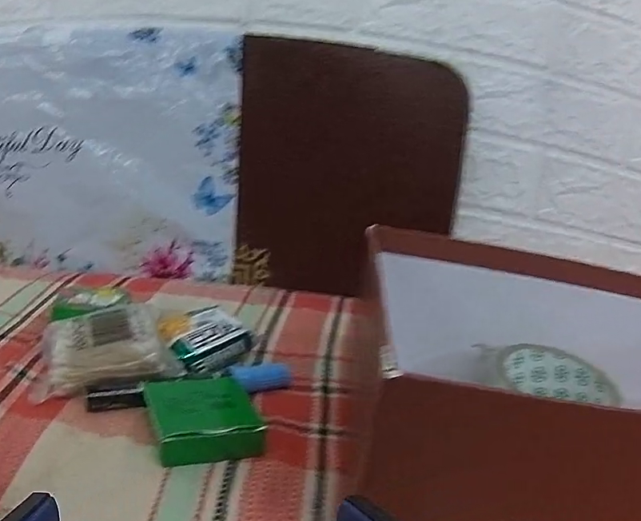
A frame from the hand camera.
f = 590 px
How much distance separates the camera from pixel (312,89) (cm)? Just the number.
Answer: 53.0
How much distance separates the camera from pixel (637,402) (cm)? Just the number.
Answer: 40.7
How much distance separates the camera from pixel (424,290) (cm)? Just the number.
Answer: 38.7
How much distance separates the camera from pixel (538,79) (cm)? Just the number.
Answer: 53.9
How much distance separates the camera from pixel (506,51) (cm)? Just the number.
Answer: 53.3
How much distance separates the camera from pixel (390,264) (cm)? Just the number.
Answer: 38.2
